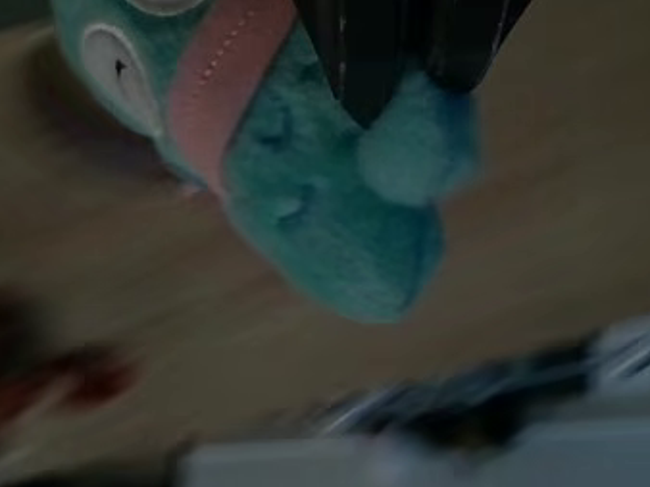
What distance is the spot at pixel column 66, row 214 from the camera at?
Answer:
About 0.347 metres from the camera.
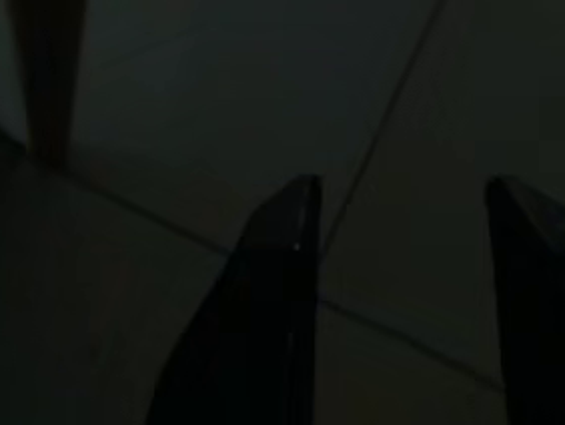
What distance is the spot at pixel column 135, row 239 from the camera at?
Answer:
About 0.692 metres from the camera.
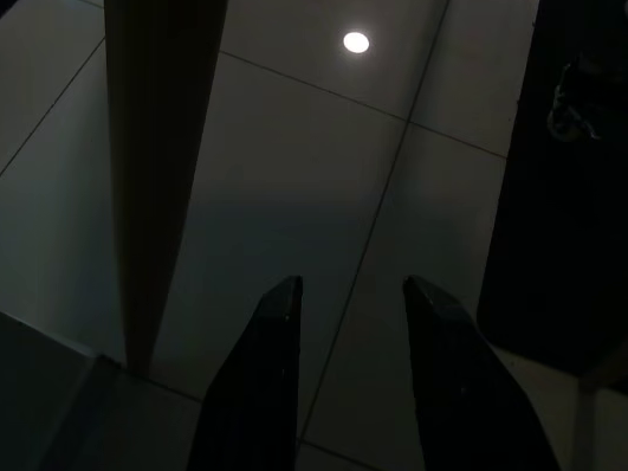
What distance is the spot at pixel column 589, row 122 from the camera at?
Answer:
About 0.877 metres from the camera.
